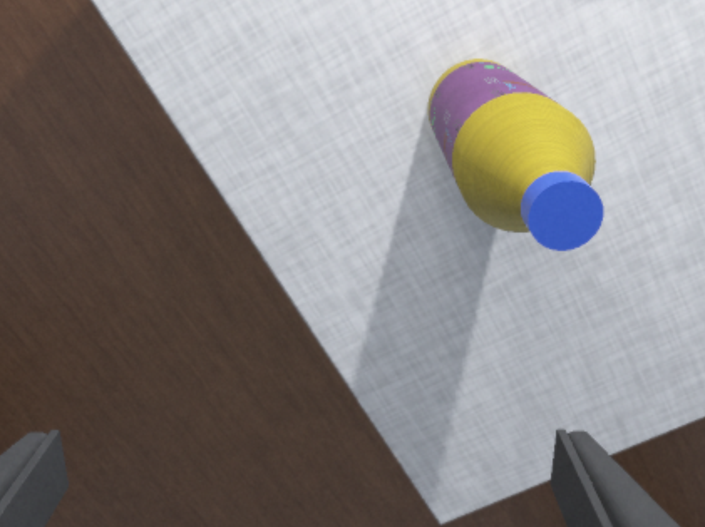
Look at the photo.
The direct distance between the bottle at 516,154 and the point at 245,522 works out to 67.7 in.
Of the point at 360,168 and the point at 146,460, the one farther from the camera is the point at 146,460.
The estimated depth of the point at 625,303 from the camera is 20.1 in.
Between the point at 208,298 and the bottle at 516,154, the greater distance from the camera belongs to the point at 208,298.
